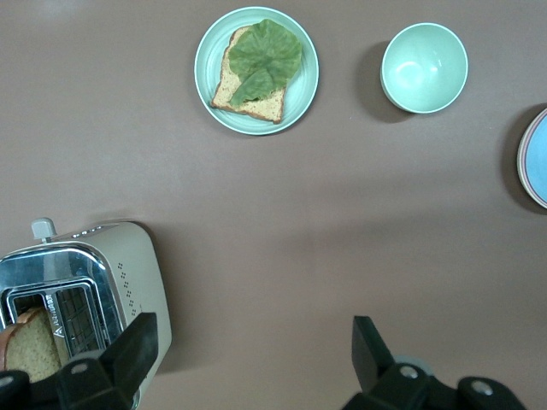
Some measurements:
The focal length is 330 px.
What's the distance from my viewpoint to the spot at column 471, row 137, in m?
0.573
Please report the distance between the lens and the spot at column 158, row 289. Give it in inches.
21.4
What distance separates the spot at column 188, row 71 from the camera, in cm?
54.6
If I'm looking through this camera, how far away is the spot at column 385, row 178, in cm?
57.7
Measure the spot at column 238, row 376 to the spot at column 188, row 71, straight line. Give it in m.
0.548
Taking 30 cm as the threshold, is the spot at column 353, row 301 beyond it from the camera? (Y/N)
Y
